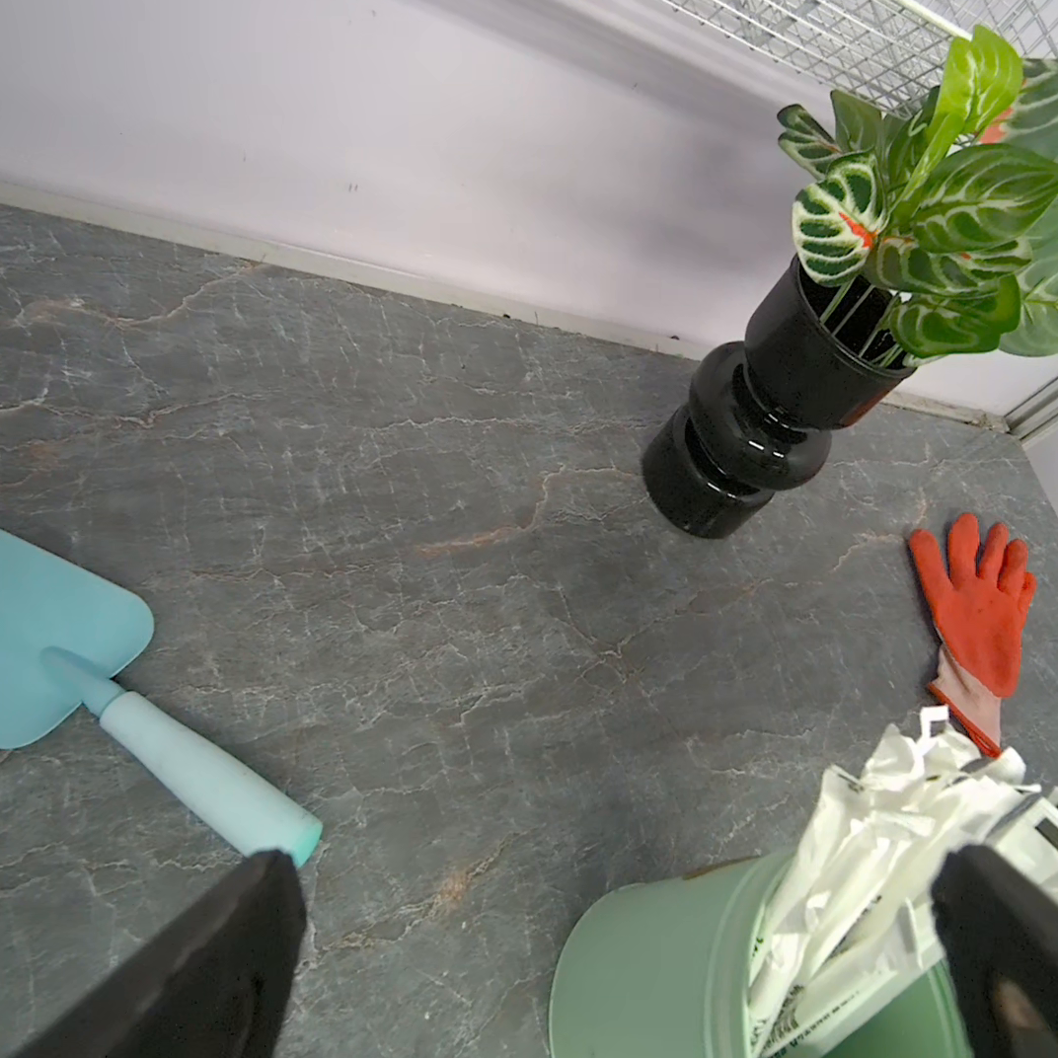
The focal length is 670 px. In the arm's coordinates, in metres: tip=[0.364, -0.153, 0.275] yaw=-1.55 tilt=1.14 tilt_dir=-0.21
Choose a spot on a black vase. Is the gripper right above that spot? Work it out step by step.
Black vase: at (786, 384)
Going straight down, the gripper lands at: (345, 975)
Error right in the image ≈ 0.160 m
Error up in the image ≈ 0.255 m
Image right, in the arm's axes = (cos(yaw), sin(yaw)) = (cos(-1.55), sin(-1.55)) = (0.021, -1.000)
Image up, in the arm's axes = (-sin(yaw), cos(yaw)) = (1.000, 0.021)
Move = error right * image right + error up * image up = 0.160 * (0.021, -1.000) + 0.255 * (1.000, 0.021) = (0.258, -0.155) m
Goal = tip + move = (0.364, -0.153) + (0.258, -0.155) = (0.622, -0.308) m
Distance to move = sqrt(0.258^2 + (-0.155)^2) = 0.301 m
Lined up (within 0.02 m)? 0.301 >= 0.02, so no
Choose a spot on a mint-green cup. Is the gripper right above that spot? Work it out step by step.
Mint-green cup: at (646, 1018)
Going straight down, the gripper lands at: (345, 975)
Error right in the image ≈ 0.093 m
Error up in the image ≈ -0.015 m
Image right, in the arm's axes = (cos(yaw), sin(yaw)) = (cos(-1.55), sin(-1.55)) = (0.021, -1.000)
Image up, in the arm's axes = (-sin(yaw), cos(yaw)) = (1.000, 0.021)
Move = error right * image right + error up * image up = 0.093 * (0.021, -1.000) + (-0.015) * (1.000, 0.021) = (-0.013, -0.093) m
Goal = tip + move = (0.364, -0.153) + (-0.013, -0.093) = (0.351, -0.246) m
Distance to move = sqrt((-0.013)^2 + (-0.093)^2) = 0.094 m
Lined up (within 0.02 m)? 0.094 >= 0.02, so no
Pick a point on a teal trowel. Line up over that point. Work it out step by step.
Teal trowel: at (22, 631)
Going straight down, the gripper lands at: (345, 975)
Error right in the image ≈ -0.157 m
Error up in the image ≈ 0.111 m
Image right, in the arm's axes = (cos(yaw), sin(yaw)) = (cos(-1.55), sin(-1.55)) = (0.021, -1.000)
Image up, in the arm's axes = (-sin(yaw), cos(yaw)) = (1.000, 0.021)
Move = error right * image right + error up * image up = -0.157 * (0.021, -1.000) + 0.111 * (1.000, 0.021) = (0.108, 0.159) m
Goal = tip + move = (0.364, -0.153) + (0.108, 0.159) = (0.472, 0.006) m
Distance to move = sqrt(0.108^2 + 0.159^2) = 0.192 m
Lined up to begin with (within 0.02 m)? 0.192 >= 0.02, so no
